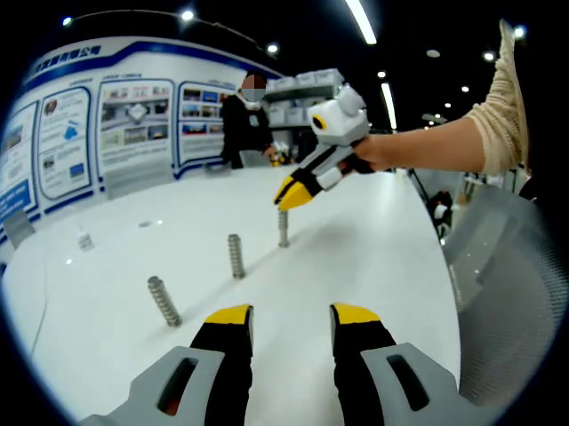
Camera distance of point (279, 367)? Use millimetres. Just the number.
114
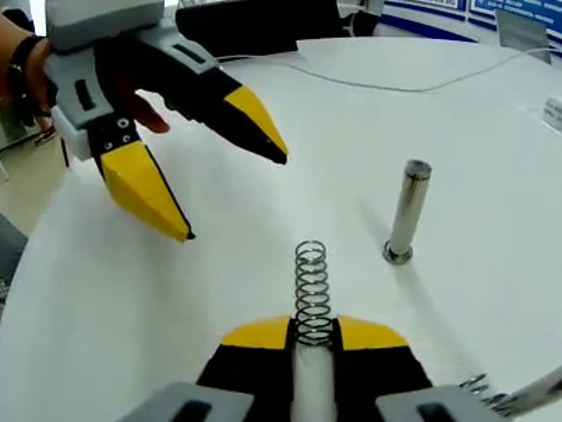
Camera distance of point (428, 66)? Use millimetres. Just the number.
415
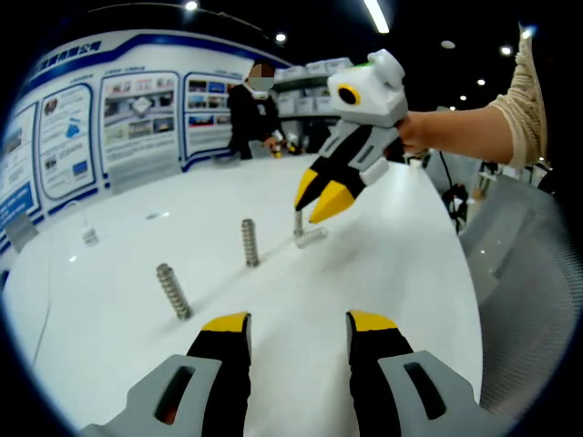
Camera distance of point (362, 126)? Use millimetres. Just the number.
196
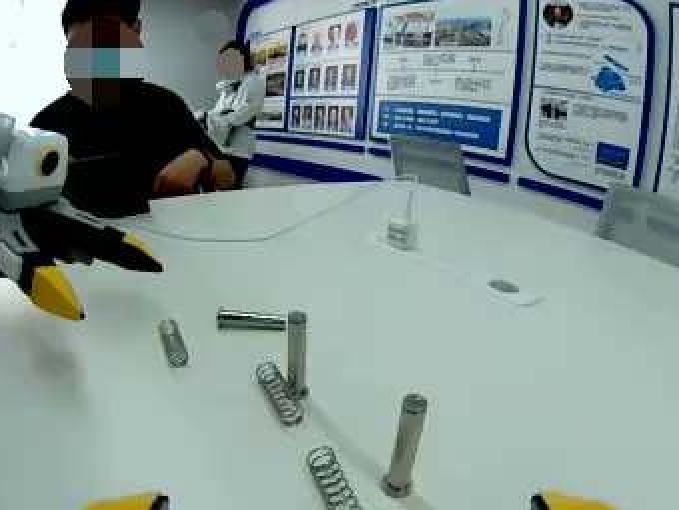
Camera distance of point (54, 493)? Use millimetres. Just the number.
154
